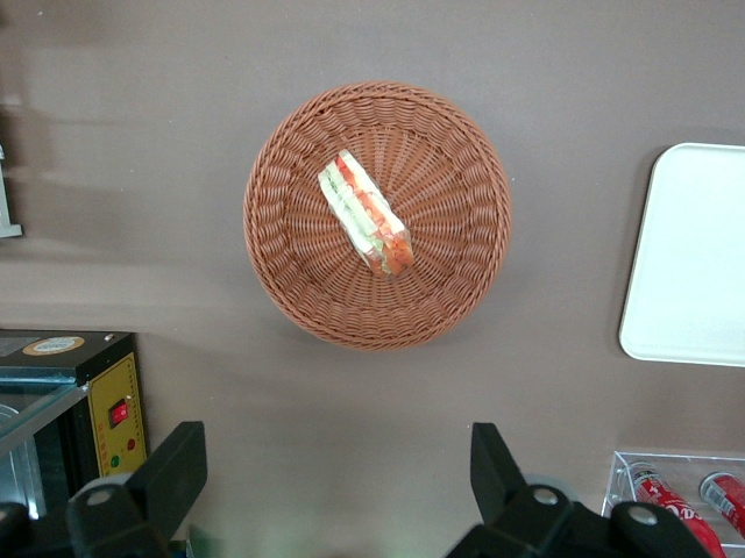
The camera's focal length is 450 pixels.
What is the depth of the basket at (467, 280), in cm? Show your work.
Physical span ≈ 29.1 cm
Edges: (243, 215), (510, 215)
Apparent span = 510 - 243 = 267 px
Distance = focal length * physical span / apparent span = 450 * 29.1 / 267 = 49.0 cm
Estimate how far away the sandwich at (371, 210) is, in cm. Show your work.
Physical span ≈ 5.0 cm
Edges: (344, 230), (386, 200)
Apparent span = sqrt((386 - 344)^2 + (230 - 200)^2) = 52 px
Distance = focal length * physical span / apparent span = 450 * 5.0 / 52 = 43.3 cm
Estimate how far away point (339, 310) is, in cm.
55.0
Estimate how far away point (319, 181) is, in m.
0.509
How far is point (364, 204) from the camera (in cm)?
44.8
